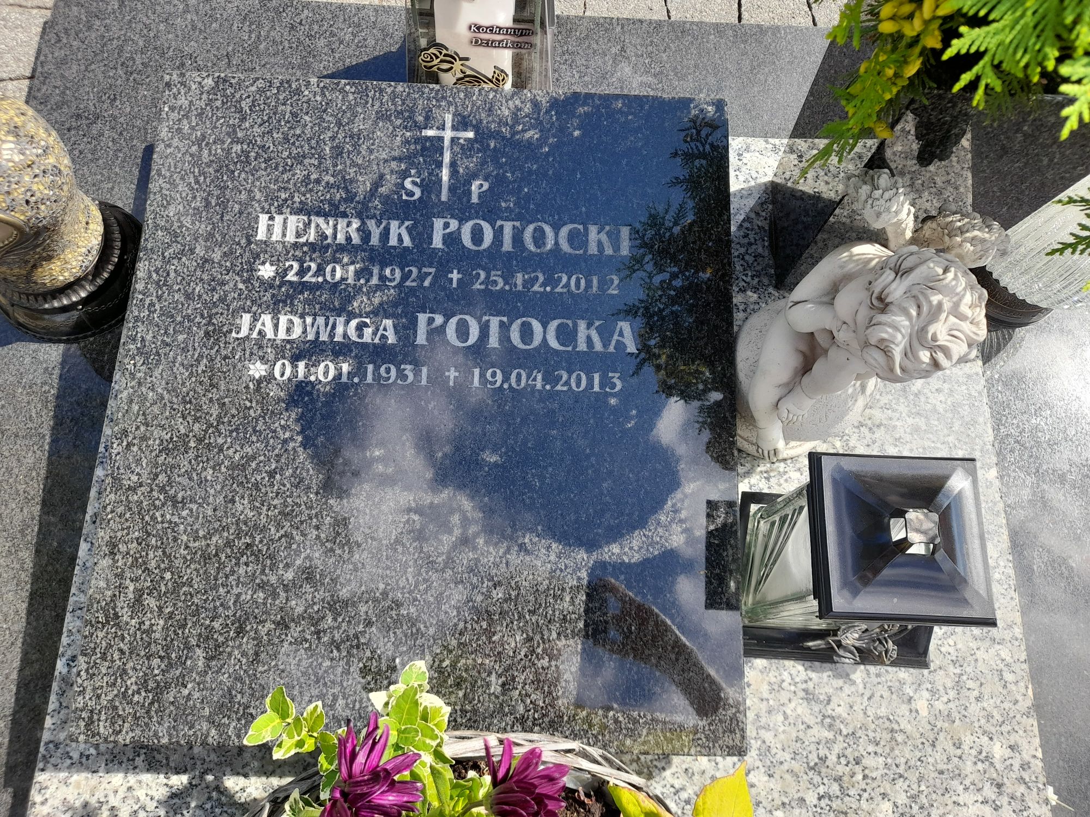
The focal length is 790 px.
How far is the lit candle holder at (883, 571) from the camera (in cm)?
52.3
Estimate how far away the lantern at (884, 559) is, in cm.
52.3
